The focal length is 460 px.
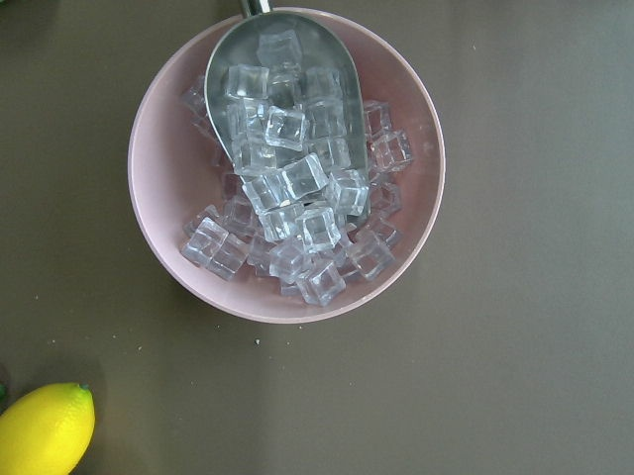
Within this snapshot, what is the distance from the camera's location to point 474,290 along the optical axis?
379 mm

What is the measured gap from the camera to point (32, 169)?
0.389m

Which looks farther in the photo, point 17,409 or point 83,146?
point 83,146

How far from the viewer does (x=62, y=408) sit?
341 mm

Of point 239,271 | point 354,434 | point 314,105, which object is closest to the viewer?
point 314,105

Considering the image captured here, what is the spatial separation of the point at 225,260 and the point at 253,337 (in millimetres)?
91

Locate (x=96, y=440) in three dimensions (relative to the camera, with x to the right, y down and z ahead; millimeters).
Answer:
(-185, 171, 381)

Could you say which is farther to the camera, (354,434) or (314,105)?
(354,434)

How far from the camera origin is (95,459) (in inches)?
14.99

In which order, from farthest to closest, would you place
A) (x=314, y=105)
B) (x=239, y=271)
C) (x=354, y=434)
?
(x=354, y=434) > (x=239, y=271) > (x=314, y=105)

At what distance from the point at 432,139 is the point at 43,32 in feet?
1.128

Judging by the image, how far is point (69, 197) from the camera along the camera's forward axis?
388mm

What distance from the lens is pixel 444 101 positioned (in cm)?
38.4

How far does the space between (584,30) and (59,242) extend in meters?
0.478

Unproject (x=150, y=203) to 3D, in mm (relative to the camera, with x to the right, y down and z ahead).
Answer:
(-111, -22, 301)

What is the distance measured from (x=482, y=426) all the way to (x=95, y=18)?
0.474 meters

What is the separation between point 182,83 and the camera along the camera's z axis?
30.9 cm

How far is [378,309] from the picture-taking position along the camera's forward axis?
1.248ft

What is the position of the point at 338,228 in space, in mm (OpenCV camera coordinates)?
(13, -5, 303)

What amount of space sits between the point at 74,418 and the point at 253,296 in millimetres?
168

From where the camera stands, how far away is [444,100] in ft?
1.259

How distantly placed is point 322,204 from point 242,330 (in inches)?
5.76
